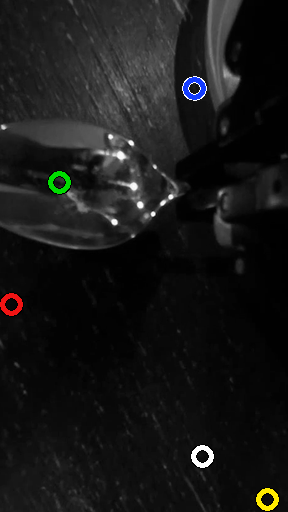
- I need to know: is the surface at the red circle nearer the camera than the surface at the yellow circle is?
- Yes.
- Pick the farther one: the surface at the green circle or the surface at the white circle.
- The surface at the white circle.
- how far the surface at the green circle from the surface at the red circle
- Roughly 0.064 meters.
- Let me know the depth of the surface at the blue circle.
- Roughly 0.221 meters.
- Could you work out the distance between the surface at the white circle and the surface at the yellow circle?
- Roughly 0.043 meters.
